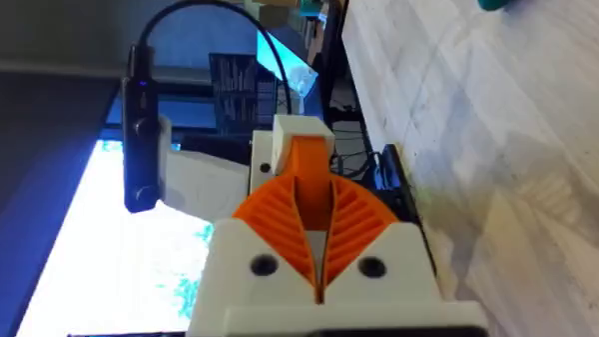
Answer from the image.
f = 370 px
The difference in camera distance, pixel (64, 131) minus pixel (445, 228), is 84.9 inches.
The camera is separated from pixel (213, 187) by 12.9 inches.
As far as I can tell, pixel (442, 100) is 14.5 inches from the camera.
The z-distance from the camera to pixel (78, 77) is 111.3 inches.
The distance from the camera to pixel (371, 177) is 20.9 inches.
Pixel (116, 242) sits 83.1 inches from the camera.
